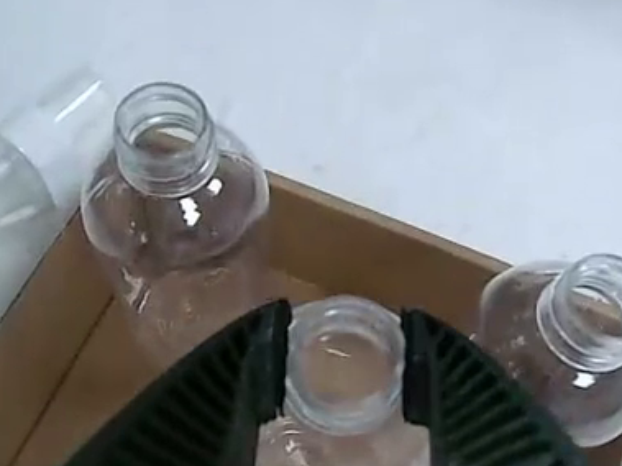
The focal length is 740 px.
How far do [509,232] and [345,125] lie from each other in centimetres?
8.3

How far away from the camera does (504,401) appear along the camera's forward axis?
109 mm

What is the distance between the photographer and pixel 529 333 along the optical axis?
15.4 centimetres

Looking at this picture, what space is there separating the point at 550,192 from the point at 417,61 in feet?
0.29

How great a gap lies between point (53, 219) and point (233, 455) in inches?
7.18

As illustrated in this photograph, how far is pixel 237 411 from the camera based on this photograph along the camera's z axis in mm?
109

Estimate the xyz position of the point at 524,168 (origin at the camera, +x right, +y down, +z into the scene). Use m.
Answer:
(0.092, -0.028, 0.314)

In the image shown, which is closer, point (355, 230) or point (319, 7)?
point (355, 230)

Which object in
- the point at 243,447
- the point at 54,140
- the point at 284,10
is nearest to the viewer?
the point at 243,447

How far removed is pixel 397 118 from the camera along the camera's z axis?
0.32m

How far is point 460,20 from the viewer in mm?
358

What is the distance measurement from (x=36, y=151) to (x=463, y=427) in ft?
0.70

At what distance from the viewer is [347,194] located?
297 millimetres

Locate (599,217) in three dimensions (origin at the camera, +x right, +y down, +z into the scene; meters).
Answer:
(0.121, -0.007, 0.304)

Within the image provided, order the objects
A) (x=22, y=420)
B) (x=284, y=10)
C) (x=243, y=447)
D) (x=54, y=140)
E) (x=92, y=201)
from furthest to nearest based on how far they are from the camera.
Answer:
(x=284, y=10), (x=54, y=140), (x=22, y=420), (x=92, y=201), (x=243, y=447)

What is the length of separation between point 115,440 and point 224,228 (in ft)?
0.26

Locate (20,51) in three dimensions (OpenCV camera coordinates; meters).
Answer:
(-0.120, -0.075, 0.319)

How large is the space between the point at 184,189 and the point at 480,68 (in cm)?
22.1

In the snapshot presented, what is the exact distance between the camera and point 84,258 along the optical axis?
0.737 feet

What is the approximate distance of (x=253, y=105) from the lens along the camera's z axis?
31.7cm

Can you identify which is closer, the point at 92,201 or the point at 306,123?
the point at 92,201

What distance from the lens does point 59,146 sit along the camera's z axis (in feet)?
0.93

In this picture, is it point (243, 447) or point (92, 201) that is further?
point (92, 201)
